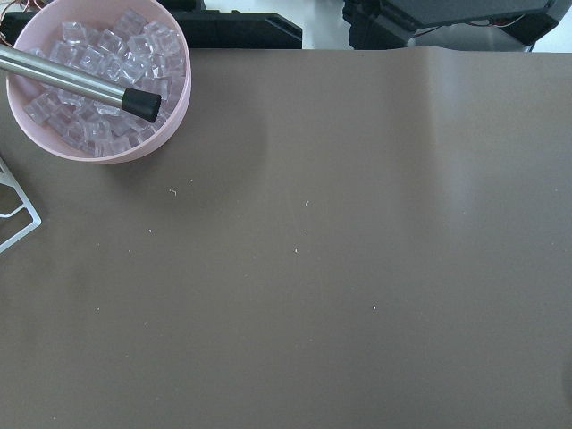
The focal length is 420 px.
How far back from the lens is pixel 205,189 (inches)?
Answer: 20.3 in
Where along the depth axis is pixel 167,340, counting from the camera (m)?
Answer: 0.489 m
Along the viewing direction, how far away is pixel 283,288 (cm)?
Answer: 49.5 cm
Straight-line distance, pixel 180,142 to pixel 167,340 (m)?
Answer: 0.243 m
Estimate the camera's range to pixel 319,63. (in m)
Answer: 0.537 m
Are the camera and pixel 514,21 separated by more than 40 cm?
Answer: yes
